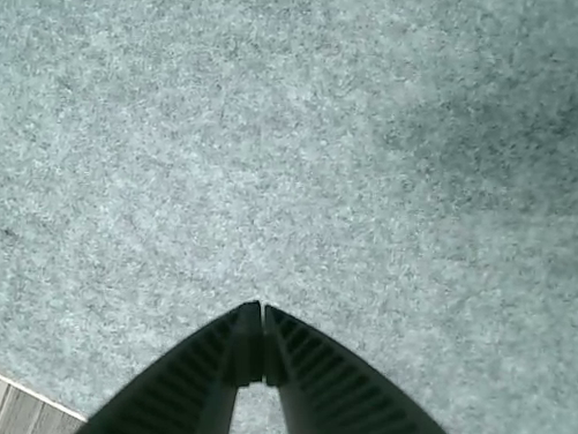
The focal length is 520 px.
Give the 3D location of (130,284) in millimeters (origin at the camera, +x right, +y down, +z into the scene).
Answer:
(-79, 34, 262)

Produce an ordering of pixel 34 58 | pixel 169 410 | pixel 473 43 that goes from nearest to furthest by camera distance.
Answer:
pixel 169 410 → pixel 473 43 → pixel 34 58

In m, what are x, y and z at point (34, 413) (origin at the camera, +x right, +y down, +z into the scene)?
(-0.519, 0.401, 1.061)

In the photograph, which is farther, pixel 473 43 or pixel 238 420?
pixel 238 420

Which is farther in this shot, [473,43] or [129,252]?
[129,252]

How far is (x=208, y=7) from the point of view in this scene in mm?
233

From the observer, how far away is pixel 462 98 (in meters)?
0.225

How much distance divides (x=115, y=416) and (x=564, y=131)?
0.687 ft

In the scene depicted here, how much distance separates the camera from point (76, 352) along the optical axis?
273 mm

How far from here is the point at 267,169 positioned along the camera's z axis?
0.793ft

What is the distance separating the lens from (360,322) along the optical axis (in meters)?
0.248

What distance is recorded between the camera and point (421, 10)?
0.725 feet

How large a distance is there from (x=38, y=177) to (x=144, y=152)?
5.7 centimetres

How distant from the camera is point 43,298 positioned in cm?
27.0

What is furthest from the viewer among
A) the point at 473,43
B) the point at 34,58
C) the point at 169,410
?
the point at 34,58

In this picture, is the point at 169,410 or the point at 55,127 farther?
the point at 55,127

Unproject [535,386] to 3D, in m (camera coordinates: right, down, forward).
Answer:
(0.115, 0.078, 0.240)

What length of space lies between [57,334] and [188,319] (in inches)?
2.86

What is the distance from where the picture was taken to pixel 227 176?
0.803 ft

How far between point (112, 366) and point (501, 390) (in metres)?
0.194

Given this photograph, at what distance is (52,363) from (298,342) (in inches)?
8.32

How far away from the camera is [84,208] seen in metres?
0.258

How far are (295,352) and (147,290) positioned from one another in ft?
0.548
